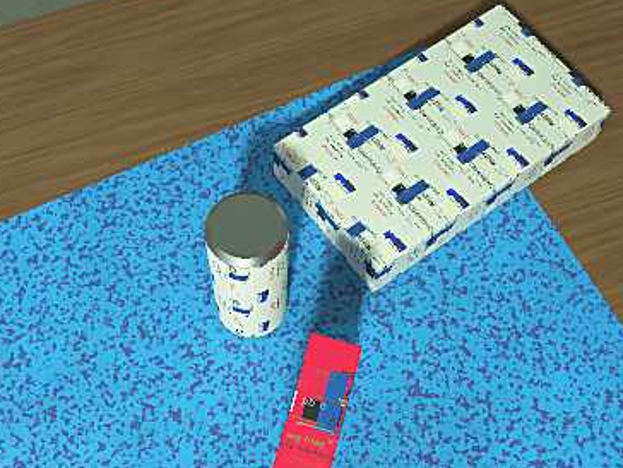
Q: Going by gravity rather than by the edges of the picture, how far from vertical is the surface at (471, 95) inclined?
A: 90°
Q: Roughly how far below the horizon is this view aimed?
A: 63°
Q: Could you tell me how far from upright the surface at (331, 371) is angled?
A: 90°
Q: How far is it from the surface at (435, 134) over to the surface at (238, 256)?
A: 22.6 centimeters
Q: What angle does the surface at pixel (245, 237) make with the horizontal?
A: 0°
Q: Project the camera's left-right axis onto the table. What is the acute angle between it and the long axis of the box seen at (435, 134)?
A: 37°
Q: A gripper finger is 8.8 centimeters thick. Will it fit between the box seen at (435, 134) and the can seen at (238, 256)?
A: no
